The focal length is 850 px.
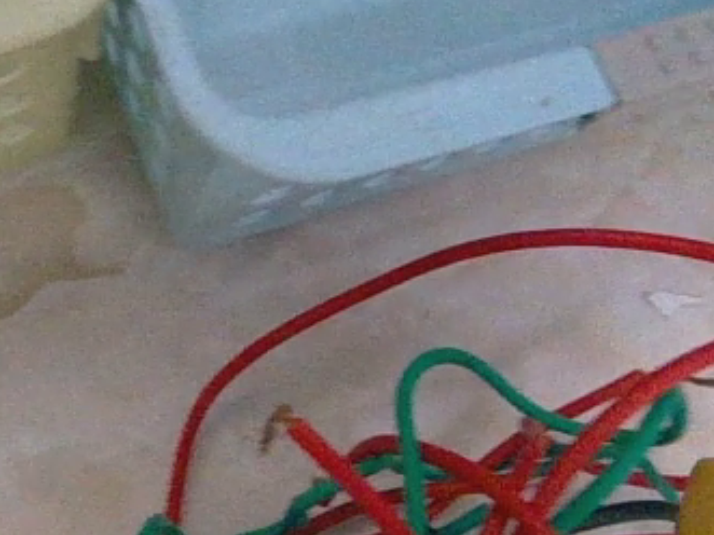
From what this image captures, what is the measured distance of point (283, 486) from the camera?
18.6 centimetres

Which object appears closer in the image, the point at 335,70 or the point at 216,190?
the point at 216,190

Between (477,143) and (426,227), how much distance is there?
0.089 metres

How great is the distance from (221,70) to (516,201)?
82mm

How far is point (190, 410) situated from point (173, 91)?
0.090m

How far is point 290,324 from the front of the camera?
193 millimetres

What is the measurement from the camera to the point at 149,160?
0.177 meters

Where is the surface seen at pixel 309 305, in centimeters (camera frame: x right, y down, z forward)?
(-1.1, 0.9, 19.8)

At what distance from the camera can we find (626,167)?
235mm

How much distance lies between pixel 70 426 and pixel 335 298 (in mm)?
65

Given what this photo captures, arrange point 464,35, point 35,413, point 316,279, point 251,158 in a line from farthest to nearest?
point 464,35 > point 316,279 > point 35,413 > point 251,158

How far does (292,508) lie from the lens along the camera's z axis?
181mm

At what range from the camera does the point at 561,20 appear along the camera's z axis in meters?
0.239

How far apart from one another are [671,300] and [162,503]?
136 millimetres

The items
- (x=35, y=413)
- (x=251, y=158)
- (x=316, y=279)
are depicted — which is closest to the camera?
(x=251, y=158)

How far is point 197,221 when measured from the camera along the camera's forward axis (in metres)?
0.168

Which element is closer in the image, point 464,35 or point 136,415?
point 136,415

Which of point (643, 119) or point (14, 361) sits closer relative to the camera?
point (14, 361)

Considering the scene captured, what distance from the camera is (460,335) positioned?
0.681 feet

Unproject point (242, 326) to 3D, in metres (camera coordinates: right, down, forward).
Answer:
(-0.026, 0.013, 0.192)

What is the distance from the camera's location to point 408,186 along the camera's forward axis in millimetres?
213

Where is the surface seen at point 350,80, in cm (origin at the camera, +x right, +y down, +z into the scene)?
(-0.2, -4.7, 21.4)
